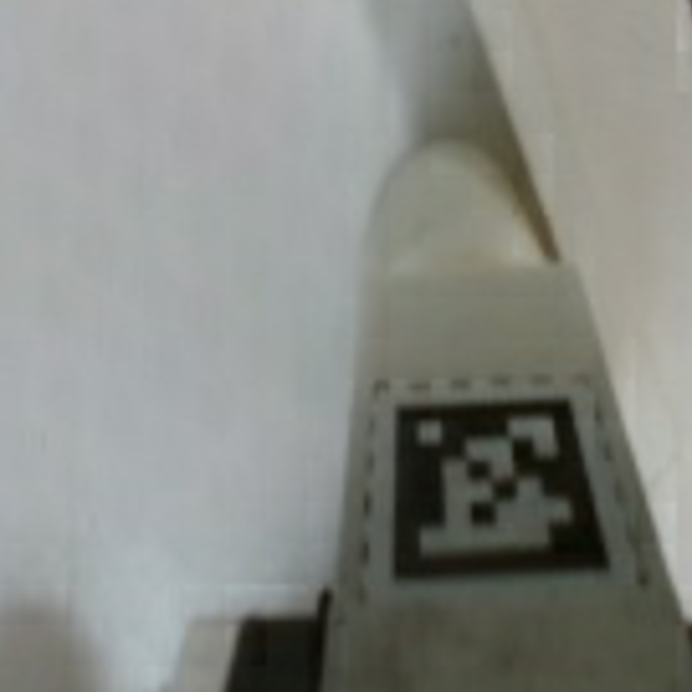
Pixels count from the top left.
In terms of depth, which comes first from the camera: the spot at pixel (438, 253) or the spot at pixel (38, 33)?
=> the spot at pixel (438, 253)
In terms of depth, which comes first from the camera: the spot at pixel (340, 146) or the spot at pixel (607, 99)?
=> the spot at pixel (607, 99)
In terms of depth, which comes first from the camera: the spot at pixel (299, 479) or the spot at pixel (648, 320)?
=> the spot at pixel (648, 320)
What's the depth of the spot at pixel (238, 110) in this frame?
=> about 14.8 cm
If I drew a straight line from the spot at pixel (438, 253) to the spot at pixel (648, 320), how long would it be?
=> about 3.6 cm
